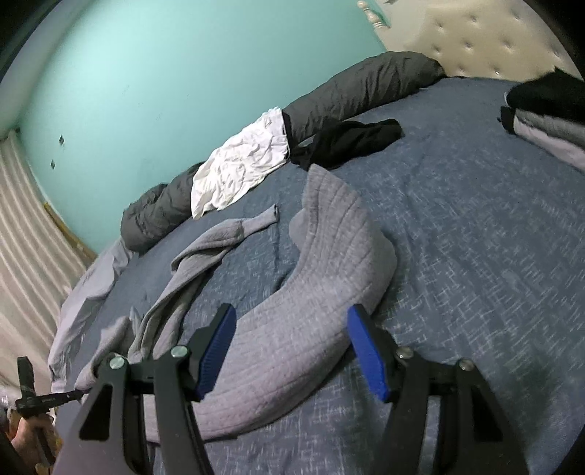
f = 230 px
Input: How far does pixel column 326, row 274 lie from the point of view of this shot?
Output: The estimated depth of pixel column 326, row 274 from the camera is 21.8 cm.
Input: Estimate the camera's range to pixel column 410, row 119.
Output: Seen from the camera, pixel column 410, row 119 lies at a depth of 49.5 cm.
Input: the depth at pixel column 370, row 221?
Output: The distance between the lens and pixel column 370, row 221 is 19.7 cm.
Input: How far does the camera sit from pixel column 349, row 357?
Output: Pixel column 349, row 357 is at a depth of 18.5 cm.
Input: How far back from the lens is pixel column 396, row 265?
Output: Pixel column 396, row 265 is at a depth of 22.4 cm.
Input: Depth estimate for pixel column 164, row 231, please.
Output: In camera coordinates, pixel column 164, row 231 has a depth of 95.7 cm.
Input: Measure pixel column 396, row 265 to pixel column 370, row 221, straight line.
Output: distance from pixel column 396, row 265 to pixel column 370, row 221 is roughly 6.5 cm
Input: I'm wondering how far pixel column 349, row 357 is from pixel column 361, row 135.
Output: The vector from pixel column 361, row 135 to pixel column 349, row 357 has a length of 47.4 cm.
